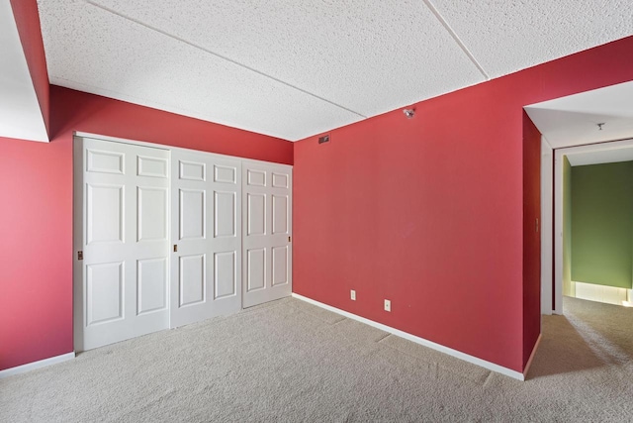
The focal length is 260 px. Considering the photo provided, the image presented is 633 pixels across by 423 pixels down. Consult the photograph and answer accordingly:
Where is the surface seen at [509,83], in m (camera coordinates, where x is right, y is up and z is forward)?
(1.59, 1.05, 2.18)

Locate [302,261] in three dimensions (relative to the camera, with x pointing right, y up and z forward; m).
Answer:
(-0.23, -0.78, 4.18)

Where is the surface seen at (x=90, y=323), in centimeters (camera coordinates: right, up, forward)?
(-223, -110, 261)

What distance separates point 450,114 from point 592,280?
5.13 metres

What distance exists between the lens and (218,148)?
350 cm

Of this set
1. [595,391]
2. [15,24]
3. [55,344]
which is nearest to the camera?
[15,24]

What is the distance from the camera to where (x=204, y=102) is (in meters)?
2.83

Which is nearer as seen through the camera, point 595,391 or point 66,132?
point 595,391

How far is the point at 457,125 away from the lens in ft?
8.13

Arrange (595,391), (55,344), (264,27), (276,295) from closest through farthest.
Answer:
(264,27)
(595,391)
(55,344)
(276,295)

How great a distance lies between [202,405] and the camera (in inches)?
73.7

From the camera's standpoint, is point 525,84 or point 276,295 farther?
point 276,295

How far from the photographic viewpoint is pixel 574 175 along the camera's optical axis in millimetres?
5203

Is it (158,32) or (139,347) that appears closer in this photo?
(158,32)

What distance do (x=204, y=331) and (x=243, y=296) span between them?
0.76 m

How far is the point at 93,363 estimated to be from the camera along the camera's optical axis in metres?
2.38

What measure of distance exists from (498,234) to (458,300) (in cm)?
71

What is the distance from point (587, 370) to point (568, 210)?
3.70m

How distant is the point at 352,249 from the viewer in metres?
3.44

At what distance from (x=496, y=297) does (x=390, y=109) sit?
2124mm

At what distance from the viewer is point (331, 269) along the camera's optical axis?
3.71 m

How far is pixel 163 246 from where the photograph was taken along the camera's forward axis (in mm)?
3084

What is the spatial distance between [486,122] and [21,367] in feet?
14.7
